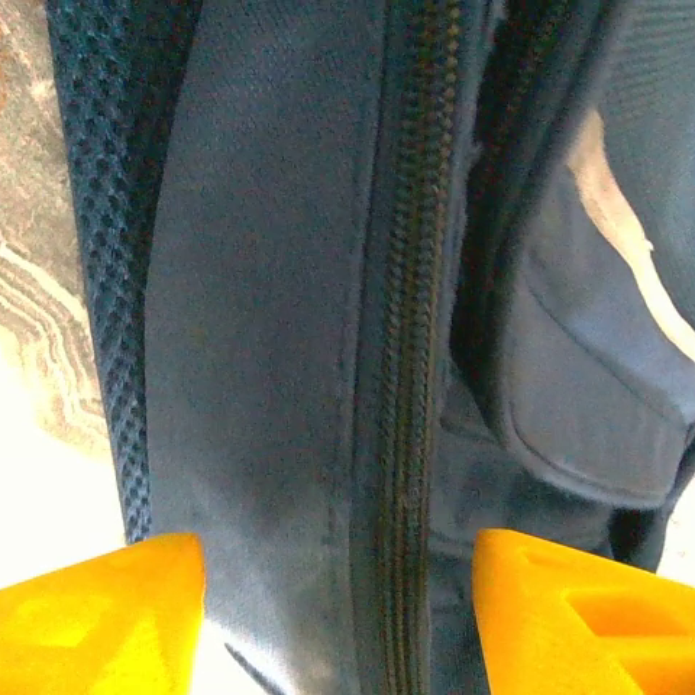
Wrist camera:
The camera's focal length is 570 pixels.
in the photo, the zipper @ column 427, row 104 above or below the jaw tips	above
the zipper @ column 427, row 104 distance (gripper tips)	7.0 centimeters
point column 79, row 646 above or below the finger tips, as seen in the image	below
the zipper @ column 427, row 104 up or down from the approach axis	up
